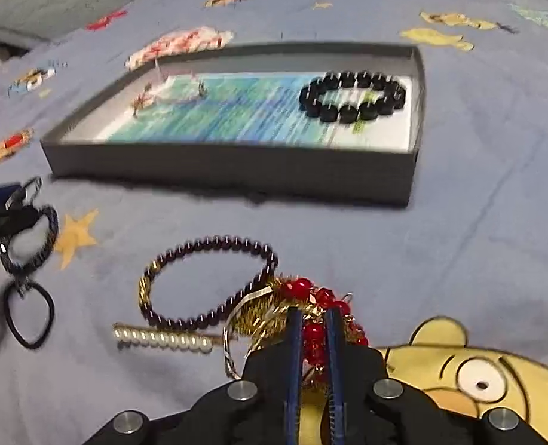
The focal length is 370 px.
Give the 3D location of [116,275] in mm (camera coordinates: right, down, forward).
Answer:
(-92, 30, 199)

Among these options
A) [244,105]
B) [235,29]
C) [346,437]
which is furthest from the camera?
[235,29]

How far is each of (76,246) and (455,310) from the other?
0.748 feet

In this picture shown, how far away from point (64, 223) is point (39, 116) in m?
0.27

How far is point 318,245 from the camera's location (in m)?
0.18

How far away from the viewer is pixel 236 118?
297mm

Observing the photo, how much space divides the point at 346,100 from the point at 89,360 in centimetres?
26.7

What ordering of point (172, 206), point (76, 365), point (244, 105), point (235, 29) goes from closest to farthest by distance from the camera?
1. point (76, 365)
2. point (172, 206)
3. point (244, 105)
4. point (235, 29)

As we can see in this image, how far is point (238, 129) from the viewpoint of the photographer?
0.923ft

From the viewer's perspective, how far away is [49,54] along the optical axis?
2.019 feet

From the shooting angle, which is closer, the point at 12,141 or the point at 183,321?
the point at 183,321

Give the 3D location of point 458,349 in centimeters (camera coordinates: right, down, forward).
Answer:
(7.7, 5.4, 13.4)

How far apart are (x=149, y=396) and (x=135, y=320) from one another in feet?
0.13

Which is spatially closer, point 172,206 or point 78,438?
point 78,438

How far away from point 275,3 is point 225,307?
647 millimetres

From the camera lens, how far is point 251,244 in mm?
184

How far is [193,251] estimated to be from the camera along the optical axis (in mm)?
194

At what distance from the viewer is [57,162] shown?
267 mm

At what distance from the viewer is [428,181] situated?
0.667 ft

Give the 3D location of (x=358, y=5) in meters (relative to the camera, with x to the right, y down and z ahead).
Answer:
(0.138, -0.381, 0.552)

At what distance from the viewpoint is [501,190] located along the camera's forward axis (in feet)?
0.62

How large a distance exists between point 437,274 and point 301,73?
0.851 ft

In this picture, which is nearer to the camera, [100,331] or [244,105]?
[100,331]
